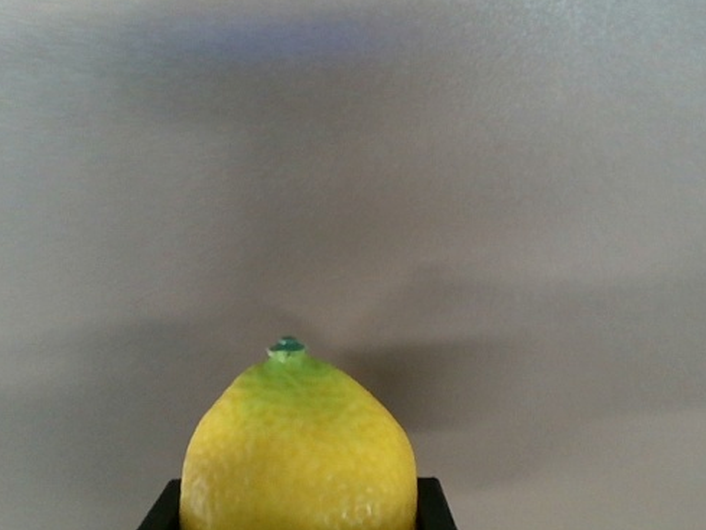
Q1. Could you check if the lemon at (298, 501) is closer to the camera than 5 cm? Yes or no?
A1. no

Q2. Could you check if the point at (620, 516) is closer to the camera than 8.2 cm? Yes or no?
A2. no

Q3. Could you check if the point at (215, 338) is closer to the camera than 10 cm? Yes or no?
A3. no

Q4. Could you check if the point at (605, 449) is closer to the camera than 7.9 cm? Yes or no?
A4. no

